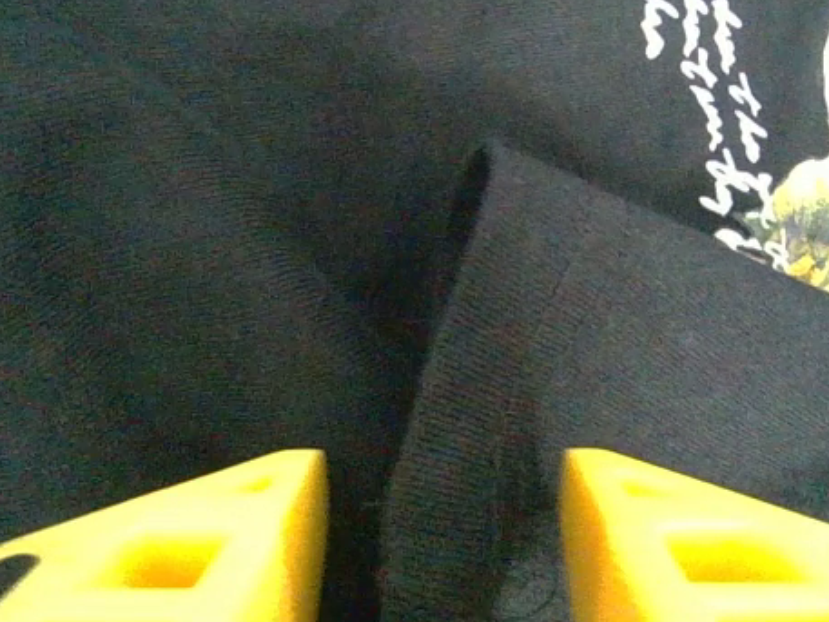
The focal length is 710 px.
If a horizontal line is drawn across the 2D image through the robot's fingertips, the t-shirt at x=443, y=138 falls above it.
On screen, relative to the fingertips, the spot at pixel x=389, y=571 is lower.
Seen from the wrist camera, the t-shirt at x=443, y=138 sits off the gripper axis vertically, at 32 millimetres up.
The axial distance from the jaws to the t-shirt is 46 millimetres.
